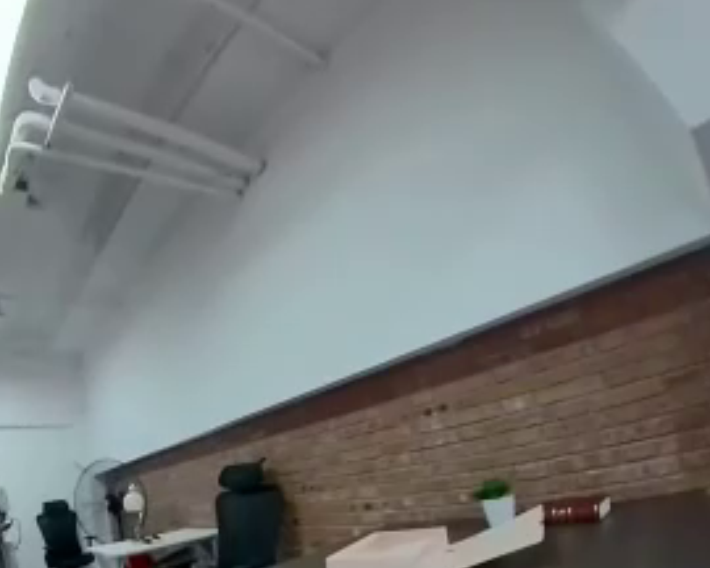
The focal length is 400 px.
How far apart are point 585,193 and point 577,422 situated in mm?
733

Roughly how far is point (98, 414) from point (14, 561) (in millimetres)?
2092

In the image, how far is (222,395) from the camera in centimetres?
232.1

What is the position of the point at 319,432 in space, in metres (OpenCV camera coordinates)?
(-0.163, 0.752, 1.954)

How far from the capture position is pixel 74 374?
4.323 meters

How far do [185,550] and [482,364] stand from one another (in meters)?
2.211

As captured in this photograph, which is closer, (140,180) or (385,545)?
(385,545)

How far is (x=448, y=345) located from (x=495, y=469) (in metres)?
0.515

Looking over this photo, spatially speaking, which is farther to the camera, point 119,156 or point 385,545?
point 119,156

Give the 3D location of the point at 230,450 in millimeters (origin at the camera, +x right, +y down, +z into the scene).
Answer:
(-808, 1088, 2382)

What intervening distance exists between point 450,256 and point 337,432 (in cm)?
98.0

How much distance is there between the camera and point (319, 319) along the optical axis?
1.927m

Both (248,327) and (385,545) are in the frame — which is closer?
(385,545)

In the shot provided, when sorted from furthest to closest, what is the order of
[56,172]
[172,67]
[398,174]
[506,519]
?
1. [56,172]
2. [172,67]
3. [398,174]
4. [506,519]

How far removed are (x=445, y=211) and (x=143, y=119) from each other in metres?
1.517

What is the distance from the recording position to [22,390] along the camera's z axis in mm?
3714

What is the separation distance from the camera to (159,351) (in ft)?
9.781

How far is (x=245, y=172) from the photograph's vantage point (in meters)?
2.517

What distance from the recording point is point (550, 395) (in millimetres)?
1363

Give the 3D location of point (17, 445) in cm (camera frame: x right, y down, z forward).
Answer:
(-397.8, 169.6, 334.4)

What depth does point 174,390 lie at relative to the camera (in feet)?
8.920

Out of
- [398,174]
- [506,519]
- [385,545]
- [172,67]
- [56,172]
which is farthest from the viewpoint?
[56,172]

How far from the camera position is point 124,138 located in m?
1.966
